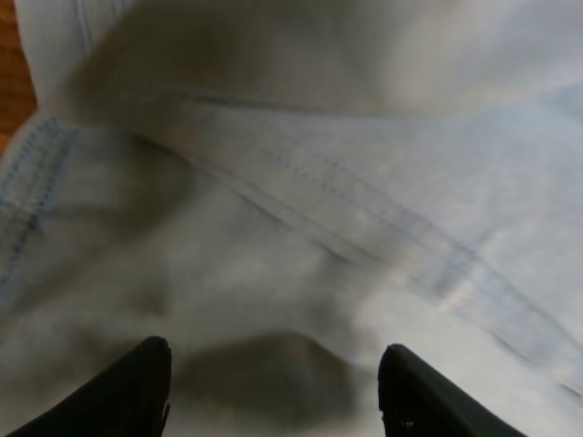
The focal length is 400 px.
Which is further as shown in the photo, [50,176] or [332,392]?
[332,392]

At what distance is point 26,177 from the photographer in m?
0.100

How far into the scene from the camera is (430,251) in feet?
0.403

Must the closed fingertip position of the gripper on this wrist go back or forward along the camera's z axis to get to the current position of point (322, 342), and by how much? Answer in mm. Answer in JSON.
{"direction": "forward", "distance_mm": 31}

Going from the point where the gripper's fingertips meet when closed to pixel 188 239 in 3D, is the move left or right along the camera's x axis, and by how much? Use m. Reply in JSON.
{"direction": "left", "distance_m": 0.025}

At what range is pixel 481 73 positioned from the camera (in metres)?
0.110

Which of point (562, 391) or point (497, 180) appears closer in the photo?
point (497, 180)

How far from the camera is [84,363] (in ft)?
0.381

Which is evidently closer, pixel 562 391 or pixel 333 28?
pixel 333 28

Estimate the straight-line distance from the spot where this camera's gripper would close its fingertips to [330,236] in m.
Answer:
0.039

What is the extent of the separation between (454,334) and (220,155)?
0.096m

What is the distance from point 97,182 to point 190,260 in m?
0.032

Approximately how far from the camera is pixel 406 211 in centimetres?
11.8

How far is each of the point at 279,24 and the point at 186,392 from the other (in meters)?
0.112

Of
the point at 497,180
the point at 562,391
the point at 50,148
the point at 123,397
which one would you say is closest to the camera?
the point at 123,397

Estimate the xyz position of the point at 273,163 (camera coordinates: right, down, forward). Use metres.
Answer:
(-0.005, -0.015, 0.108)

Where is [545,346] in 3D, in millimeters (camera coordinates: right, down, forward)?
(89, 45, 139)

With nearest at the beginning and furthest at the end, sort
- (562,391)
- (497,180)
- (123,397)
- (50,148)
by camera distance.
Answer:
(123,397) < (50,148) < (497,180) < (562,391)

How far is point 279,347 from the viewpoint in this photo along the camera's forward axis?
0.125 metres

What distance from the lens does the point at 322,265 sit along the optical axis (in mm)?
119

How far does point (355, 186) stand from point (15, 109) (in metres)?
0.091

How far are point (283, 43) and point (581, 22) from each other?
0.271 feet

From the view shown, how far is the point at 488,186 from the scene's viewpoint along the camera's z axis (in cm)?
12.0

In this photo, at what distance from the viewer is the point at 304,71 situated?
0.338 feet

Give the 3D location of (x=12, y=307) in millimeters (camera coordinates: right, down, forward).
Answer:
(-79, 25, 109)

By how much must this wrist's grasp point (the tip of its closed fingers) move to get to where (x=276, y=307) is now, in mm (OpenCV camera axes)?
(-1, -7, 25)

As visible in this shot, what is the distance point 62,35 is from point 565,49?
0.133m
